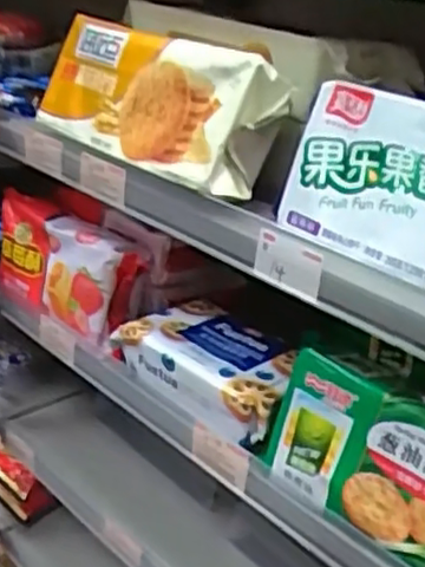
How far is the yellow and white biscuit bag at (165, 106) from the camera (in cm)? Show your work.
Opposite edges: (59, 51), (277, 135)
Real span ≈ 17.3 cm
Span in pixels = sqrt((277 - 59)^2 + (135 - 51)^2) = 234 px
Focal length ≈ 750 px
Distance = focal length * real span / span in pixels = 750 * 17.3 / 234 = 55.4 cm
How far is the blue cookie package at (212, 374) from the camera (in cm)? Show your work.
Opposite edges: (111, 333), (268, 430)
Real span ≈ 15.0 cm
Span in pixels = sqrt((268 - 111)^2 + (430 - 333)^2) = 185 px
Distance = focal length * real span / span in pixels = 750 * 15.0 / 185 = 60.8 cm
